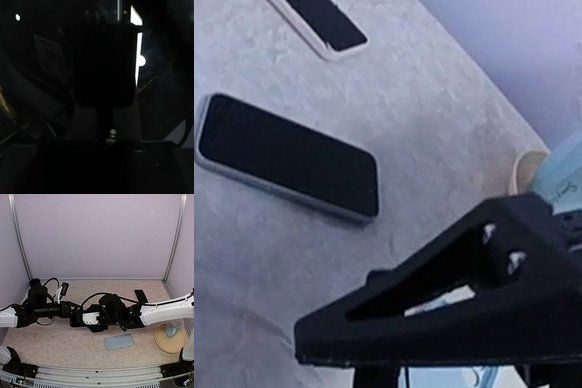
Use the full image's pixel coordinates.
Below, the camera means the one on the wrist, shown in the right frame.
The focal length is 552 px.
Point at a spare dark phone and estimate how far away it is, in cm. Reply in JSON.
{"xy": [284, 156], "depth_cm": 39.9}
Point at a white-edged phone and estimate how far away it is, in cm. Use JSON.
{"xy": [303, 3], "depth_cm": 52.5}
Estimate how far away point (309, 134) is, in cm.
42.7
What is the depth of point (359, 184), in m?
0.429
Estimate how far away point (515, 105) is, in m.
0.788
